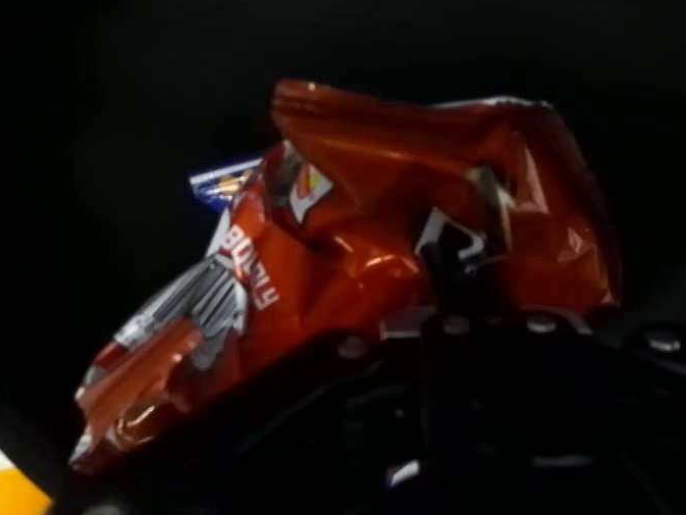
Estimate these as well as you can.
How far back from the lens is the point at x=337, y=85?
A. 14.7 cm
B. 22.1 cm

B

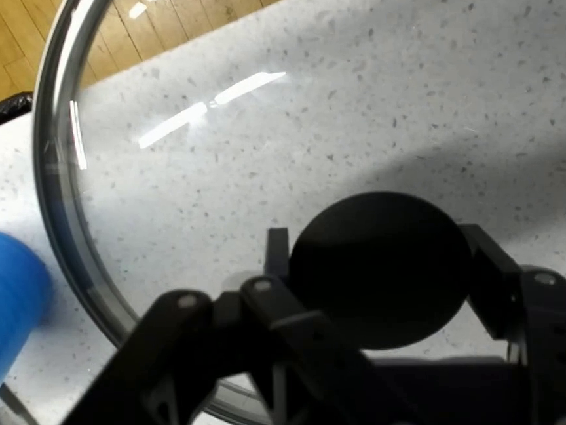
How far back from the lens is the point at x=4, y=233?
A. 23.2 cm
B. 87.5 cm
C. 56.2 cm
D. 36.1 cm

A

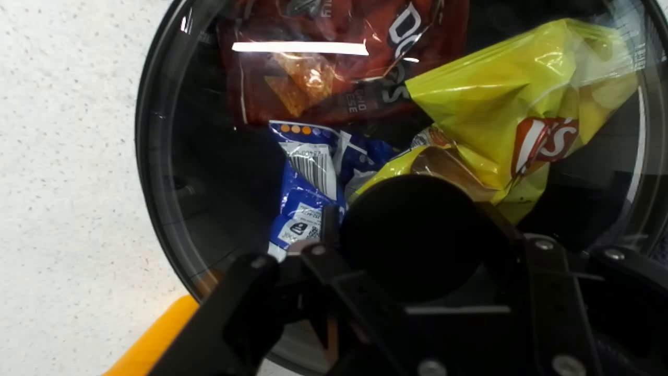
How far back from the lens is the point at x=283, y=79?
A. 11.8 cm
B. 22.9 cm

B

